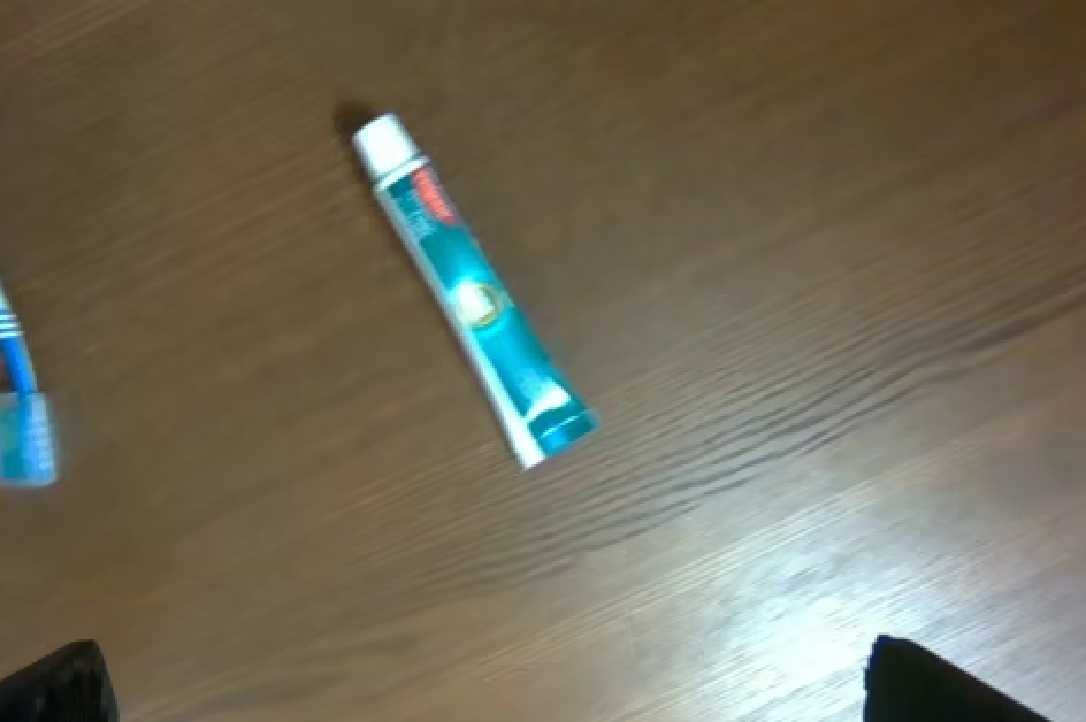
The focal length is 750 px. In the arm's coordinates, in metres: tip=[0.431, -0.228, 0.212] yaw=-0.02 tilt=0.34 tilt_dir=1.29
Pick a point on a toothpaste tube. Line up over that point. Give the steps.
Toothpaste tube: at (548, 421)
Going straight down, the gripper lands at: (427, 441)
Gap right in the image ≈ 0.049 m
Gap up in the image ≈ 0.010 m
Image right, in the arm's axes = (cos(yaw), sin(yaw)) = (cos(-0.02), sin(-0.02)) = (1.000, -0.020)
Image up, in the arm's axes = (-sin(yaw), cos(yaw)) = (0.020, 1.000)
Move = gap right × image right + gap up × image up = 0.049 × (1.000, -0.020) + 0.010 × (0.020, 1.000) = (0.049, 0.009) m
New position = tip + move = (0.431, -0.228) + (0.049, 0.009) = (0.480, -0.219) m
Length of the move = √(0.049² + 0.009²) = 0.050 m
Lined up to begin with (within 0.02 m)? 0.050 ≥ 0.02, so no
